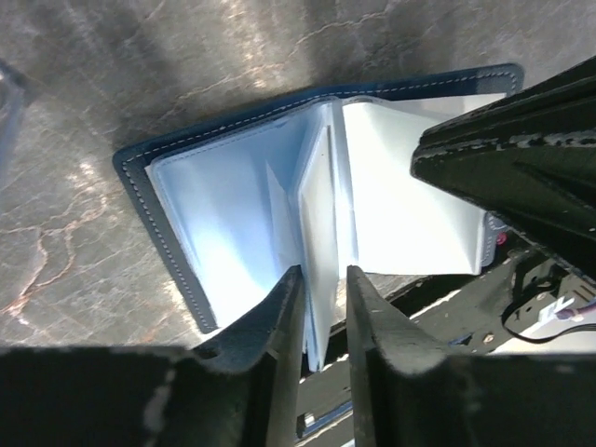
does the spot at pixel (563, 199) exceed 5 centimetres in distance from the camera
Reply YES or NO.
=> YES
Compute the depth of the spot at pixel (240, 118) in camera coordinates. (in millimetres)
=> 154 millimetres
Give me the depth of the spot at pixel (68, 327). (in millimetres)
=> 177 millimetres
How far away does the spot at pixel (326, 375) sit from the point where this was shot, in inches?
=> 10.7 inches
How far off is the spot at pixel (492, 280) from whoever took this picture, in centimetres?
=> 28.7 centimetres
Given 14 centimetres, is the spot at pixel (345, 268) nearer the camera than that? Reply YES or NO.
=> NO
